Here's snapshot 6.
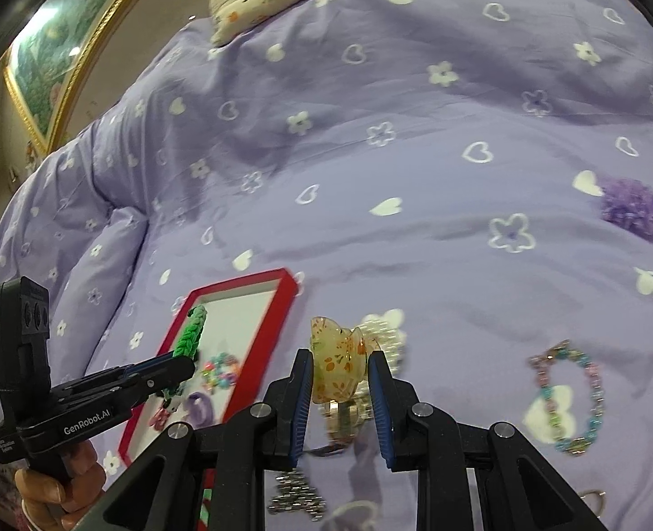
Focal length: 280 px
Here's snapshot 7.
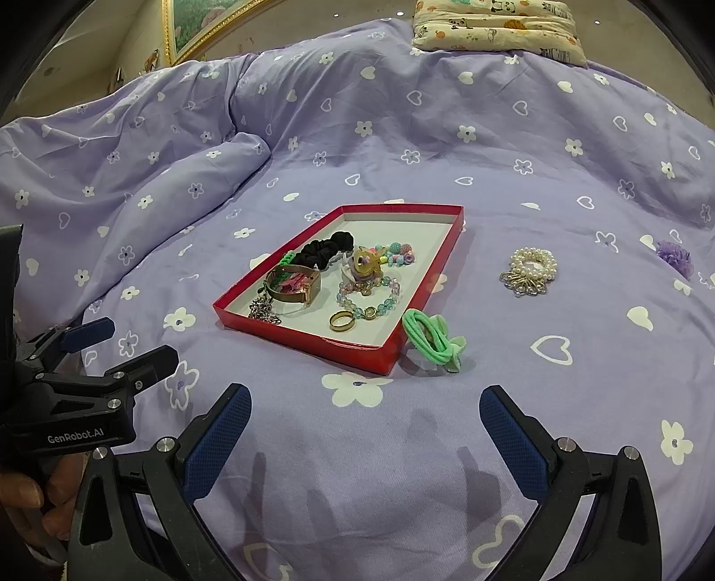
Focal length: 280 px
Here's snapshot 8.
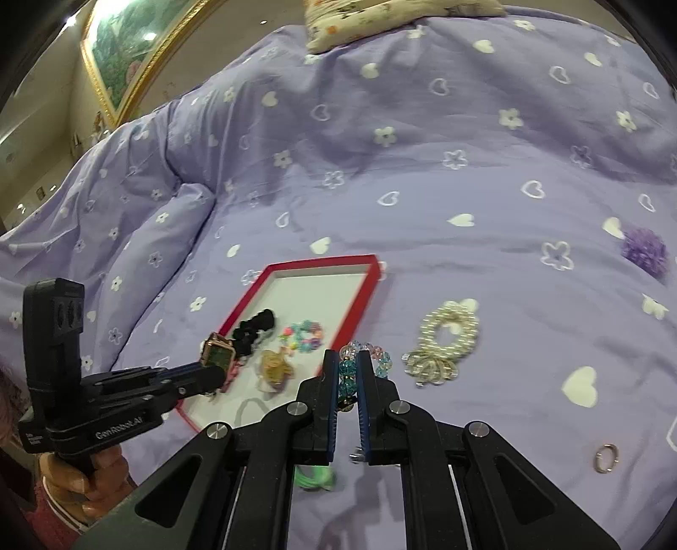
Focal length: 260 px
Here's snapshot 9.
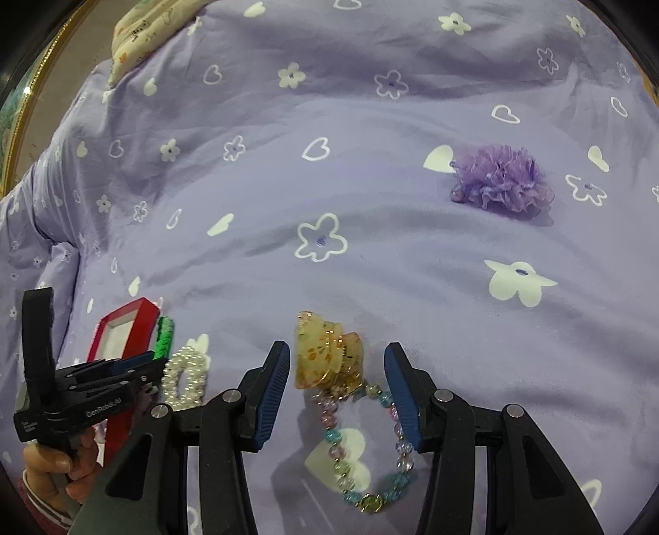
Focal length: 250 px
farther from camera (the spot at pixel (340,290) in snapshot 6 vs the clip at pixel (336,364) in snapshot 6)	the spot at pixel (340,290) in snapshot 6
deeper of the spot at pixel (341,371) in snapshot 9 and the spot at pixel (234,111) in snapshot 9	the spot at pixel (234,111) in snapshot 9
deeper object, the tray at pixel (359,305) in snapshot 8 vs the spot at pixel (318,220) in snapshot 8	the spot at pixel (318,220) in snapshot 8
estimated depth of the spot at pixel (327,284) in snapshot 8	14.8 inches
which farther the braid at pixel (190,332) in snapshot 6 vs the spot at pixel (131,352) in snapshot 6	the spot at pixel (131,352) in snapshot 6
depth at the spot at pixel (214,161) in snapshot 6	19.6 inches
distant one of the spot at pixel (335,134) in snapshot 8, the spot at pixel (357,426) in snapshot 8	the spot at pixel (335,134) in snapshot 8
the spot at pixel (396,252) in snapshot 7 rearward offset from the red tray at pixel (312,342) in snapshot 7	5.2 inches
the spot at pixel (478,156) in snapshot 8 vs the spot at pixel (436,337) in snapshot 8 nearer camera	the spot at pixel (436,337) in snapshot 8
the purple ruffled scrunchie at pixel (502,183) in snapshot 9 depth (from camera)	5.3 inches
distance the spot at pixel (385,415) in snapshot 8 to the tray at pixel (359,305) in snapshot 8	8.7 inches
